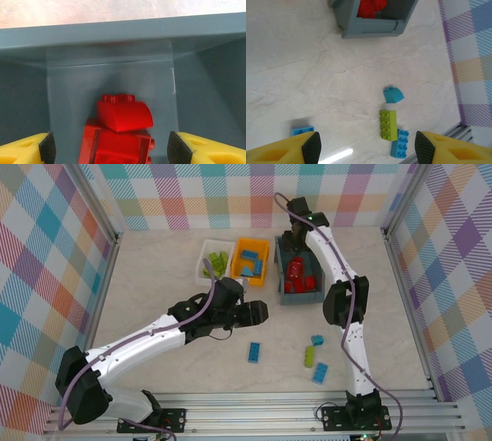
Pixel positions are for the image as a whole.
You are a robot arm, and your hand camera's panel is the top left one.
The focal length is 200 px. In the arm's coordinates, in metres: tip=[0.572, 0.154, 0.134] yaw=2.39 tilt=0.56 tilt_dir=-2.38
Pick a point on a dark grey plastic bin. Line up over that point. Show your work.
Dark grey plastic bin: pixel (7, 87)
Spot straight below the gripper: (107, 119)
Offset right in the image ≈ -0.063 m
Offset up in the image ≈ 0.026 m
Image right, in the arm's axes = (cos(yaw), sin(yaw)) = (cos(2.39), sin(2.39)) = (-0.731, 0.683)
Image up, in the arm's axes = (-sin(yaw), cos(yaw)) = (-0.683, -0.731)
Move = offset right × image right + offset up × image up = -0.063 × (-0.731, 0.683) + 0.026 × (-0.683, -0.731) = (0.028, -0.062) m
Target = tip + move = (0.572, 0.154) + (0.028, -0.062) = (0.600, 0.092) m
Length of the move = √(0.028² + (-0.062)²) = 0.068 m
Lined up to begin with (within 0.02 m)? 0.068 ≥ 0.02, so no
